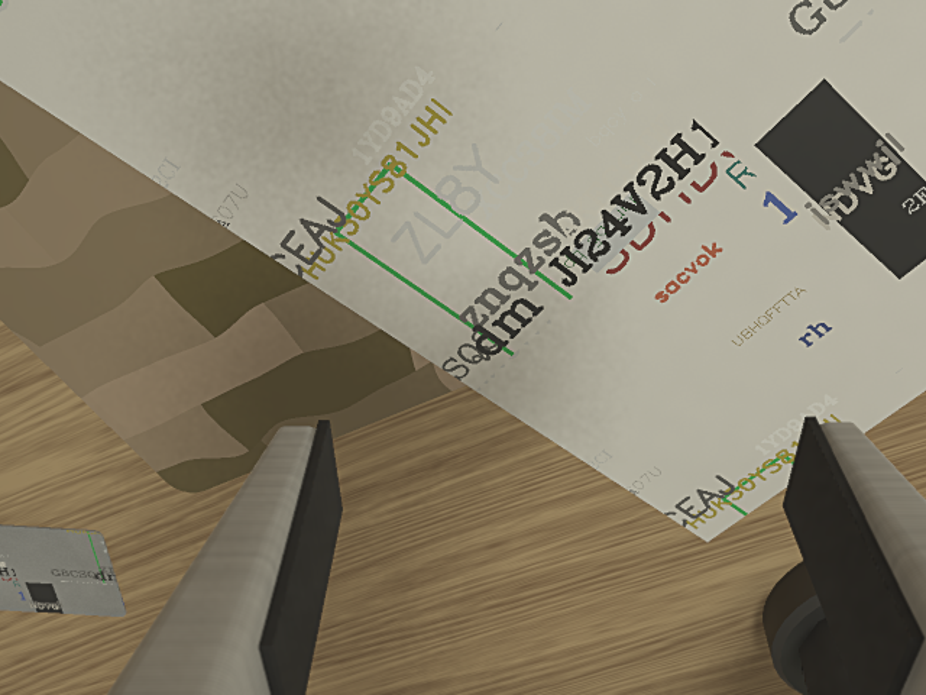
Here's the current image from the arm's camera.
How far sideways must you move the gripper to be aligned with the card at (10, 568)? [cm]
21.3cm to the left.

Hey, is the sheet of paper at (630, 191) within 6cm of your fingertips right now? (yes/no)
No.

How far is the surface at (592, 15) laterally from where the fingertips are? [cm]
1.6cm to the right.

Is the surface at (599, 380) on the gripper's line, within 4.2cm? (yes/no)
No.

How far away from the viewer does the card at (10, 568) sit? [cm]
About 35.3cm.

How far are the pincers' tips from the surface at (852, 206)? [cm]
About 16.9cm.

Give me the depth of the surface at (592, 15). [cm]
About 22.2cm.

